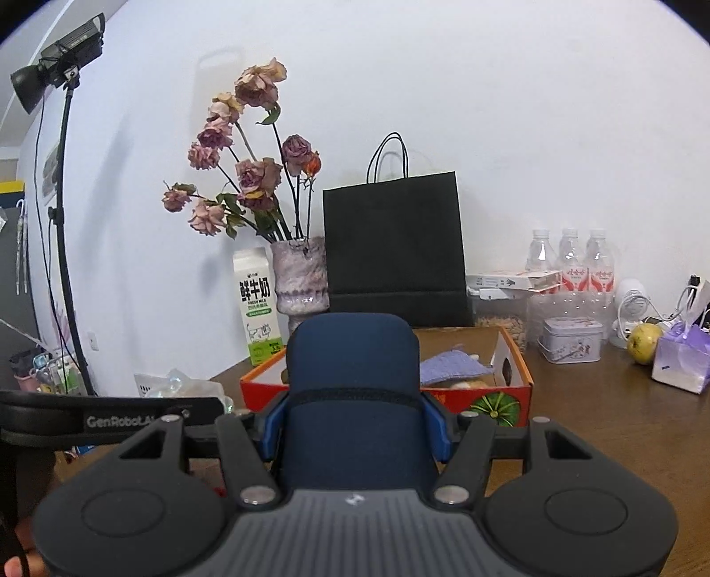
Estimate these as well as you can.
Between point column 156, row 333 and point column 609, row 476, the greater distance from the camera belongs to point column 156, row 333.
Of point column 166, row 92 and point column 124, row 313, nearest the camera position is point column 166, row 92.
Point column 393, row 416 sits 11.2 cm from the camera.
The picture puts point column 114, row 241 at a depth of 102.3 cm.
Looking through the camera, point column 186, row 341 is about 97.5 cm away.
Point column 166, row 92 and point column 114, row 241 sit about 60.9 cm from each other.
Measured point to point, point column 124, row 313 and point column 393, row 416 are 134.8 cm apart.
